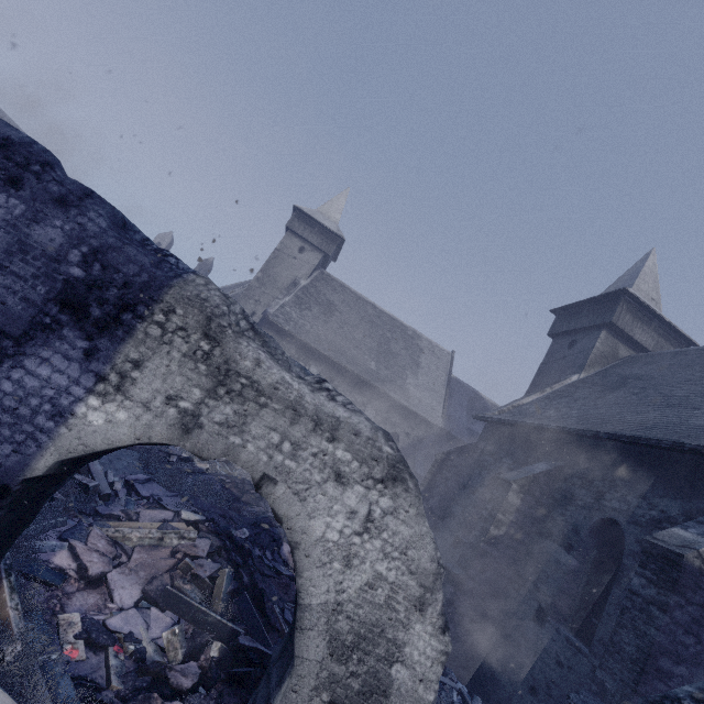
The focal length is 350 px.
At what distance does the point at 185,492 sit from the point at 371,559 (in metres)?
7.89

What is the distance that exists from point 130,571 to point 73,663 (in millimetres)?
1738

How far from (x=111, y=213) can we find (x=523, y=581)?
11521mm

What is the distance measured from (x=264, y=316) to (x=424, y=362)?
39.4 ft

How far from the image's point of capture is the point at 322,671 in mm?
2998

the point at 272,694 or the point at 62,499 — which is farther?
the point at 62,499

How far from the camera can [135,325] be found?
3.38m

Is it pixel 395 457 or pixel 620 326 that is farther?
pixel 620 326

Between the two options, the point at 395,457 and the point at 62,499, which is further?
the point at 62,499

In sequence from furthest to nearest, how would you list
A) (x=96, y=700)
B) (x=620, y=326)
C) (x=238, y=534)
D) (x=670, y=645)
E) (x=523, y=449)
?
1. (x=620, y=326)
2. (x=523, y=449)
3. (x=238, y=534)
4. (x=670, y=645)
5. (x=96, y=700)

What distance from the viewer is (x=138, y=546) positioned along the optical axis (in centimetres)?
612

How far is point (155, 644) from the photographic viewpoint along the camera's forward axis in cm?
475

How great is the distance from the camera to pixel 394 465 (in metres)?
3.44

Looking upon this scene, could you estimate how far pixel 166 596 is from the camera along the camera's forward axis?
5.39 m

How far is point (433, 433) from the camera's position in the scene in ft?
75.1

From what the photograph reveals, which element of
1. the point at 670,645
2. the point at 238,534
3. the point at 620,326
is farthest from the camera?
the point at 620,326

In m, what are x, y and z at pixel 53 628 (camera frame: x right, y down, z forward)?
(-3.60, 3.34, 4.25)

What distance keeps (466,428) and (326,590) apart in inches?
901

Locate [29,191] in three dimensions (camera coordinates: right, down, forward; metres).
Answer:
(-3.20, -1.59, 3.49)

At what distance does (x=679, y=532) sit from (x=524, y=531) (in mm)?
4052

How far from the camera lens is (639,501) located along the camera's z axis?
7.75 meters

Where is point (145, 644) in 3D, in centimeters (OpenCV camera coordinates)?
(-273, 387, 466)

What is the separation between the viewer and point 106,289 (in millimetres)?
3395
